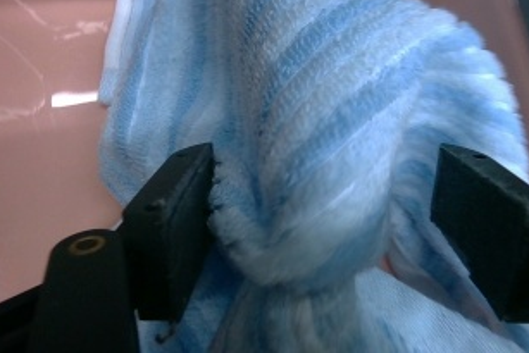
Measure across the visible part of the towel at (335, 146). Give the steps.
True size ~ 12.9 cm
Edge pixels: (100, 146), (526, 146)
Size in pixels = 526 - 100 = 426 px
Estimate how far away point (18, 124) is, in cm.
14.5
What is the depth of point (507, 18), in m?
0.121
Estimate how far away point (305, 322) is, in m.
0.080
